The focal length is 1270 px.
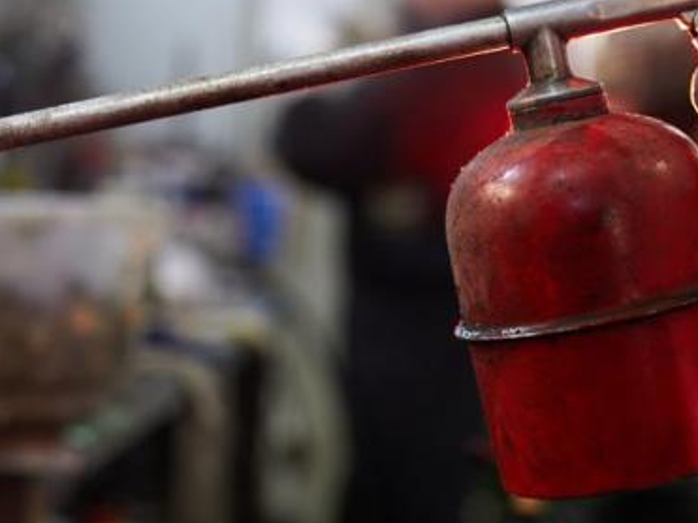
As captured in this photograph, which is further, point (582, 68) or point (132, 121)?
point (582, 68)

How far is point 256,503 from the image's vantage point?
3.86m

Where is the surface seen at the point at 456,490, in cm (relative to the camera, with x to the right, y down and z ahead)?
(25, 53, 302)

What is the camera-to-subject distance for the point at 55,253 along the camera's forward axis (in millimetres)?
2042

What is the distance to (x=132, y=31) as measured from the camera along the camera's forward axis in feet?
15.7

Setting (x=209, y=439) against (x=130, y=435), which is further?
(x=209, y=439)

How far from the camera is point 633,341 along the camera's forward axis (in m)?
0.91

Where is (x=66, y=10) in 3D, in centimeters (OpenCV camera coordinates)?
(-103, -91, 458)

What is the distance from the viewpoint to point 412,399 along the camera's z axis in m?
3.05

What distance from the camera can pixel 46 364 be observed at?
203 centimetres

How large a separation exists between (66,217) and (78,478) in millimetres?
719

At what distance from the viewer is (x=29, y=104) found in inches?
151

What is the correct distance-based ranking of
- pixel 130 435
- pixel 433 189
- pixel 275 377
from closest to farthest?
pixel 130 435 < pixel 433 189 < pixel 275 377

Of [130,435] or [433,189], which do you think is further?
[433,189]

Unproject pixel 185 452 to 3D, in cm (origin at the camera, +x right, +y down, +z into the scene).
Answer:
(-45, 52, 353)

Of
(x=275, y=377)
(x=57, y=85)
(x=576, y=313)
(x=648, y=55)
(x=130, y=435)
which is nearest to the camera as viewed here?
(x=576, y=313)

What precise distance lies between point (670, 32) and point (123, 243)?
38.2 inches

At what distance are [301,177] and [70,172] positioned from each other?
49.0 inches

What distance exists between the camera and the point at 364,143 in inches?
119

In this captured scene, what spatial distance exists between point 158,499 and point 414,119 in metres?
1.51

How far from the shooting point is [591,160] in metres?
0.91

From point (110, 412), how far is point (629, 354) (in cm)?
167

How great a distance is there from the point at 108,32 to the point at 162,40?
22 cm
